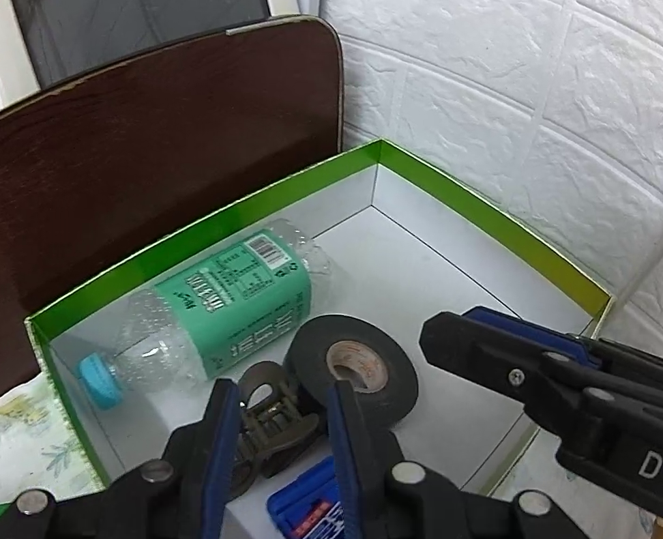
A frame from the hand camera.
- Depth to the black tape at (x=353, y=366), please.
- 215 mm.
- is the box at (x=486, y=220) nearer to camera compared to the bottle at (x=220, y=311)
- No.
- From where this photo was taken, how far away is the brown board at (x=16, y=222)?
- 155 mm.
